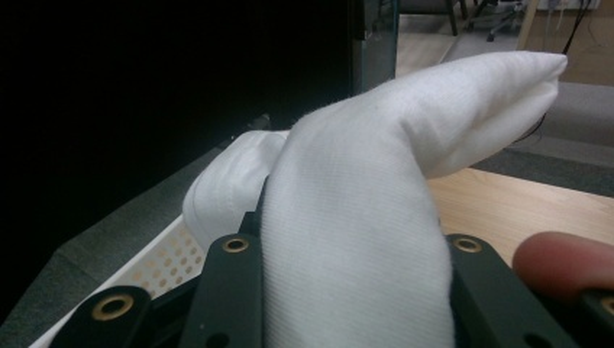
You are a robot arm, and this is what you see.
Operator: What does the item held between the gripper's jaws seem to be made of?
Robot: It seems to be made of soft woven or knitted fabric.
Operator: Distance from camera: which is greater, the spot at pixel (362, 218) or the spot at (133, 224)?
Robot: spot at (133, 224)
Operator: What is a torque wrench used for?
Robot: It is used to tighten a bolt or nut to a specific torque.
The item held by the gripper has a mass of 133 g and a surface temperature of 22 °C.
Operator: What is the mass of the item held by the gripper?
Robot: 133 g
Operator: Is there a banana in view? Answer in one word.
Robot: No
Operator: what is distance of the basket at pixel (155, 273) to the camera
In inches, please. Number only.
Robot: 11.5
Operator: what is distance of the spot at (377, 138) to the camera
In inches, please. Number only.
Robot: 3.2
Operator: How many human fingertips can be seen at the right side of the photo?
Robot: One fingertip can be seen at the right side.
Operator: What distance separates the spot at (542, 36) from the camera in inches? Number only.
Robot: 46.7
